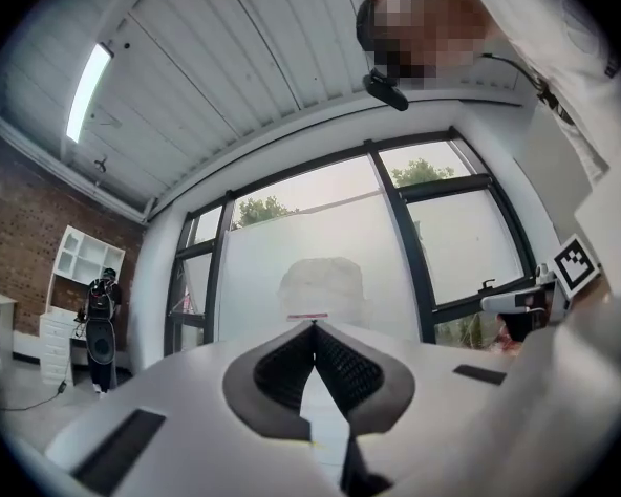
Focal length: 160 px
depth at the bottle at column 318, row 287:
1.4 ft.
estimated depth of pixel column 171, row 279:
5.4 ft.
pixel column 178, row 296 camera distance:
5.4 ft.
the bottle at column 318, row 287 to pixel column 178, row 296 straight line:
7.1 ft.
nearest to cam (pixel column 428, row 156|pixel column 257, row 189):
Pixel column 428, row 156.
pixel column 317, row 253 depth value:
3.8 ft.
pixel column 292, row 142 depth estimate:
4.2 ft.
